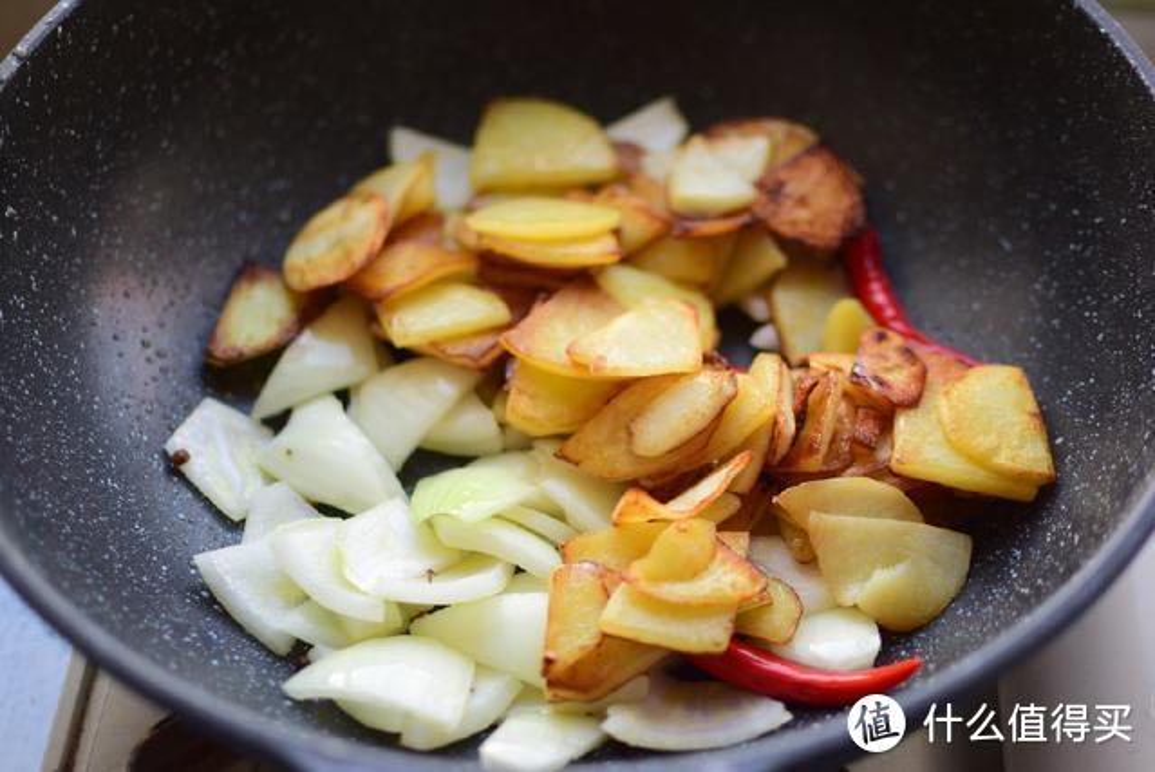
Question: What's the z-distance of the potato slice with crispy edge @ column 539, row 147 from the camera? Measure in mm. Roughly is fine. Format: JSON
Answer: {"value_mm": 601}

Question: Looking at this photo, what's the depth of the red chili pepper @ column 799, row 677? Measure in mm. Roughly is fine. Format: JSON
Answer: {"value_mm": 472}

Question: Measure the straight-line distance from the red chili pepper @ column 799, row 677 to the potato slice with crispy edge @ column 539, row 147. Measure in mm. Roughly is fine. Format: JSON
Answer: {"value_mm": 204}

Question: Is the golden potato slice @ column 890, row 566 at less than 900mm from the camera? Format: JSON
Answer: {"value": true}

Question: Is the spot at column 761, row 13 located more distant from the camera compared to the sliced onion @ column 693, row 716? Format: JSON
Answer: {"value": true}

